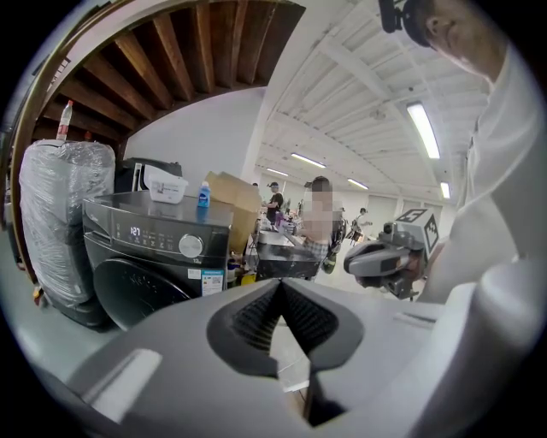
| the dial at column 189, row 245 depth | 0.31 metres |
| point column 212, row 228 z distance from camera | 0.34 metres |
| point column 350, row 166 camera range | 3.66 metres |
| point column 285, row 127 observed depth | 2.61 metres |
| point column 222, row 137 observed depth | 1.46 metres |
